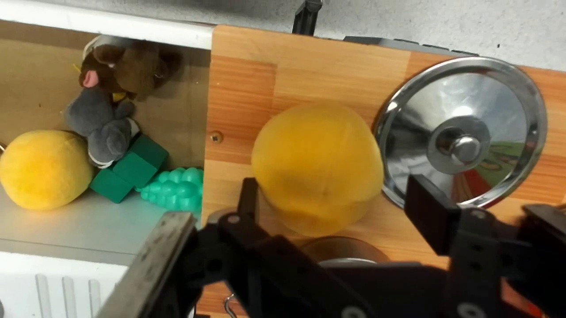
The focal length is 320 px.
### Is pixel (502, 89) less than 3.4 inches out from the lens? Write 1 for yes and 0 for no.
0

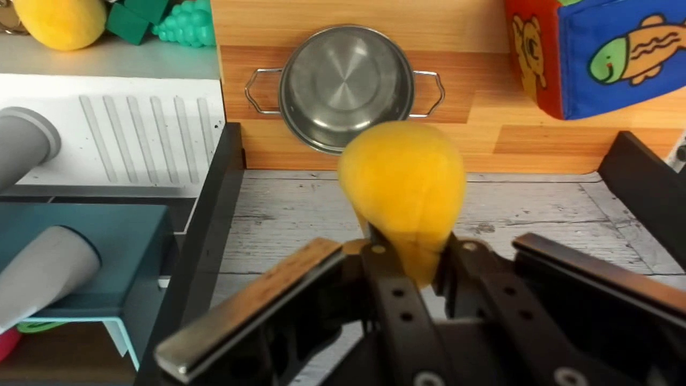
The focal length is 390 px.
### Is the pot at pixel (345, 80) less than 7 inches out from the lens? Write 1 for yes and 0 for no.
0

